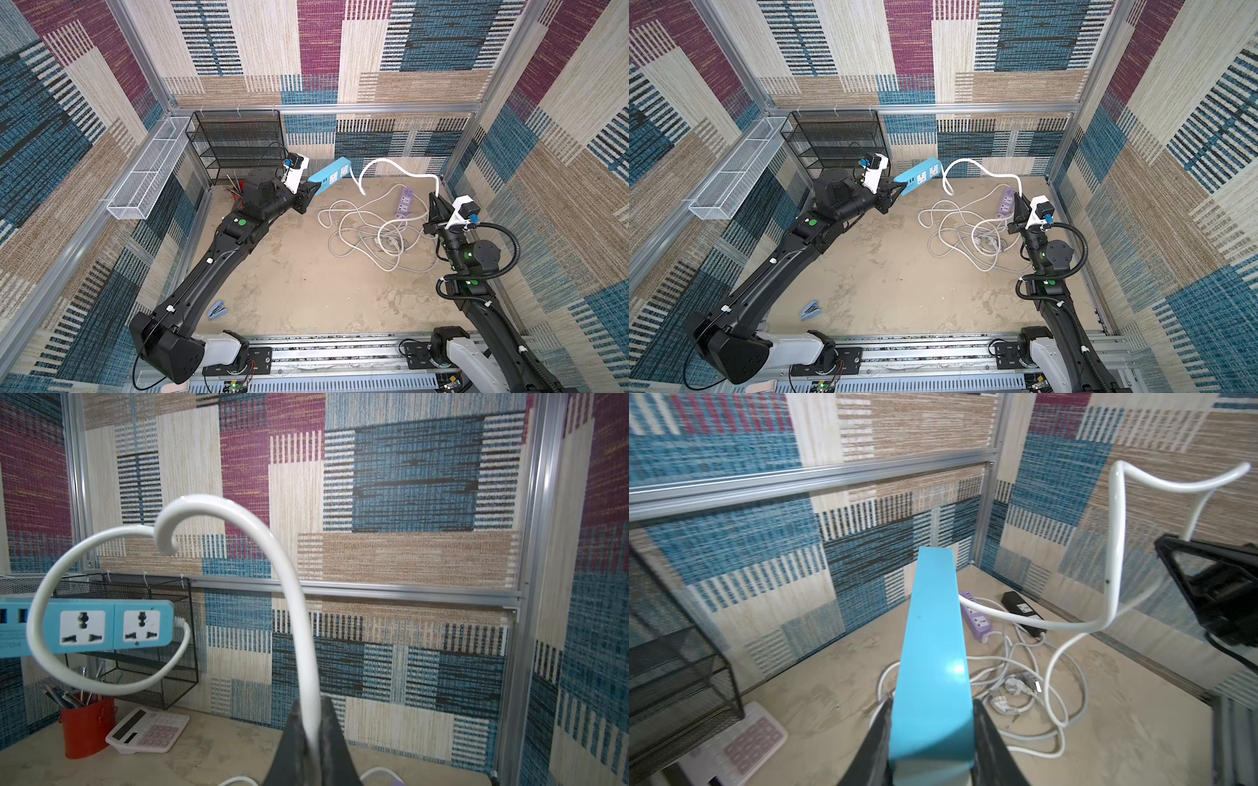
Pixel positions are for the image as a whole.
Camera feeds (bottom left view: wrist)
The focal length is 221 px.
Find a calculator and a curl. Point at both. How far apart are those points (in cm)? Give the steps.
Calculator: at (147, 729), depth ≈ 57.1 cm
Curl: at (293, 589), depth ≈ 8.5 cm
Offset across the image ≈ 53.8 cm
Depth offset = 57.1 - 8.5 = 48.6 cm
Straight-line distance = sqrt(offset across the image^2 + depth offset^2) = sqrt(53.8^2 + 48.6^2) = 72.5 cm
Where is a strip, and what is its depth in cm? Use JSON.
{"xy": [101, 628], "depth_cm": 23.3}
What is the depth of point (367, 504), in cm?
51.7
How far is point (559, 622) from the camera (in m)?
0.39
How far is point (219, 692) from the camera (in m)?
0.68
